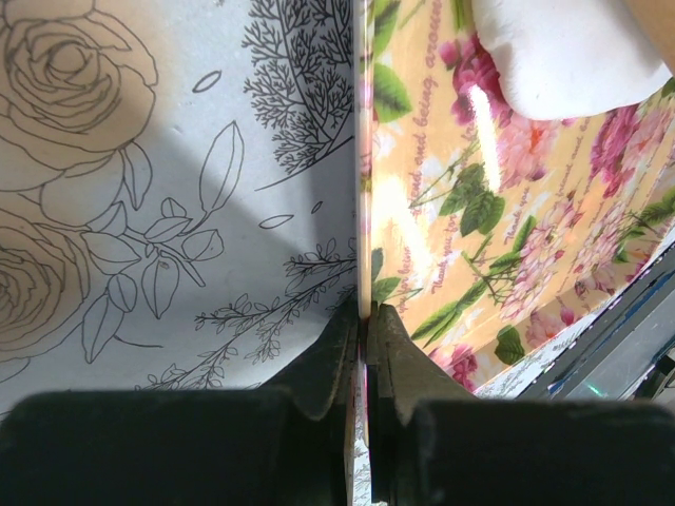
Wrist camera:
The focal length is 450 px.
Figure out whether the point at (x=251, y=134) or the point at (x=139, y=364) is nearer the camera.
the point at (x=251, y=134)

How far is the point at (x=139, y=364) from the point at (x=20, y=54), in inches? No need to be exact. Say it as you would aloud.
three inches

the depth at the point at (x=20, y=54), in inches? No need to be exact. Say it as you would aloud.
three inches

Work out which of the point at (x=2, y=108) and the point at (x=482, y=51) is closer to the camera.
the point at (x=2, y=108)

